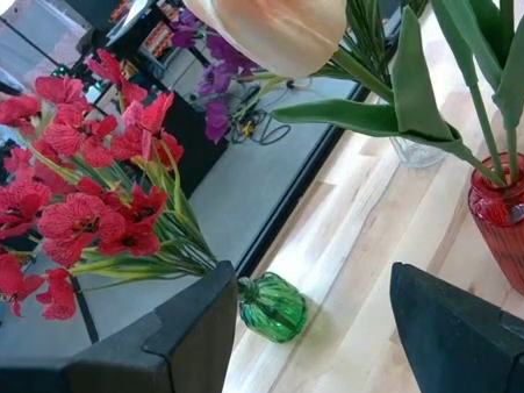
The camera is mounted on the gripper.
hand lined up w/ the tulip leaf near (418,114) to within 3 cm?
No.
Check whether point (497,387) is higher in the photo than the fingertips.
No.
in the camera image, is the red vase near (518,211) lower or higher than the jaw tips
Higher.
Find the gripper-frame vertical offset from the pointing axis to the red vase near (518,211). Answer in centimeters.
Down 2.1 cm.
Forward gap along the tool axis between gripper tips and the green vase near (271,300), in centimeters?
25.6 cm.
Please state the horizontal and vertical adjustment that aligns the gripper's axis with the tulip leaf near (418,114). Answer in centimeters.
Right 4.6 cm and up 4.1 cm.
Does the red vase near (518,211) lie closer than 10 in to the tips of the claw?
Yes.
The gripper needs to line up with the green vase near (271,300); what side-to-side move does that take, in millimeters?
Left 22 mm.
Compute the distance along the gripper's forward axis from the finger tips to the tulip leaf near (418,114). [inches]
2.4 in.
